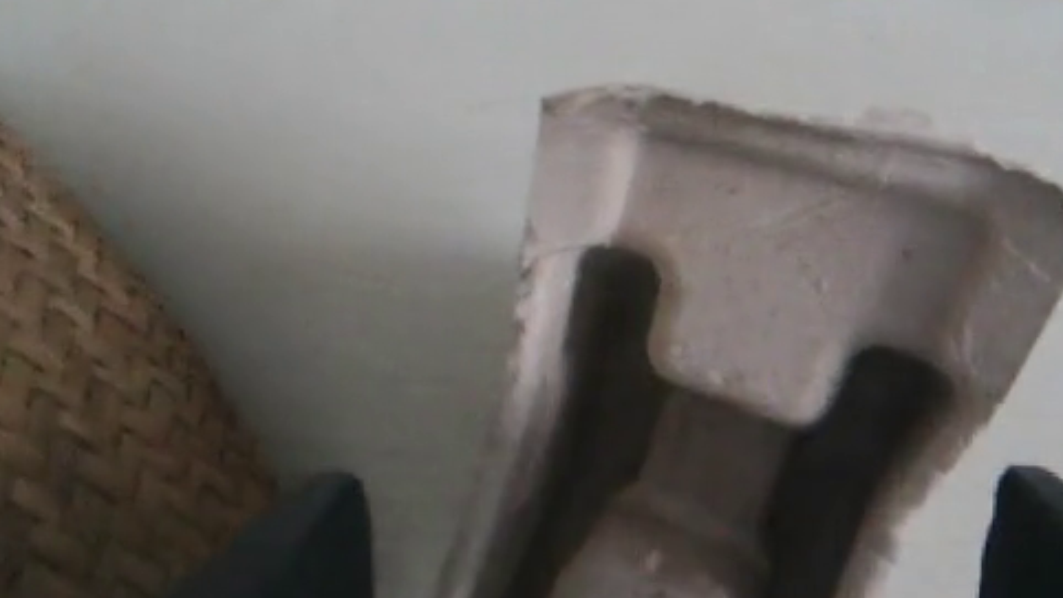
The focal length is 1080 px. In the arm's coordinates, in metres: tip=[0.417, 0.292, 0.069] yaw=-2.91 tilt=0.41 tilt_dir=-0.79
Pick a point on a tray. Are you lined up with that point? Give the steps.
Tray: at (753, 438)
Going straight down, the gripper lands at: (720, 493)
Gap right in the image ≈ 0.005 m
Gap up in the image ≈ 0.008 m
Image right, in the arm's axes = (cos(yaw), sin(yaw)) = (cos(-2.91), sin(-2.91)) = (-0.973, -0.230)
Image up, in the arm's axes = (-sin(yaw), cos(yaw)) = (0.230, -0.973)
Move = gap right × image right + gap up × image up = 0.005 × (-0.973, -0.230) + 0.008 × (0.230, -0.973) = (-0.003, -0.009) m
Goal = tip + move = (0.417, 0.292) + (-0.003, -0.009) = (0.414, 0.283) m
Length of the move = √((-0.003)² + (-0.009)²) = 0.009 m
Lined up (within 0.02 m)? 0.009 < 0.02, so yes
